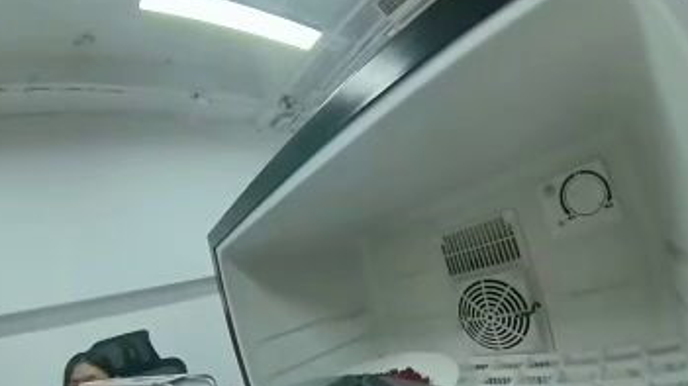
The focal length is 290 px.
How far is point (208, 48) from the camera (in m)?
2.08
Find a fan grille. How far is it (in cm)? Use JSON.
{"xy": [498, 312], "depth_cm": 27.7}
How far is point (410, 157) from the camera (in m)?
0.17
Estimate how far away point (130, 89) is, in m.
1.80
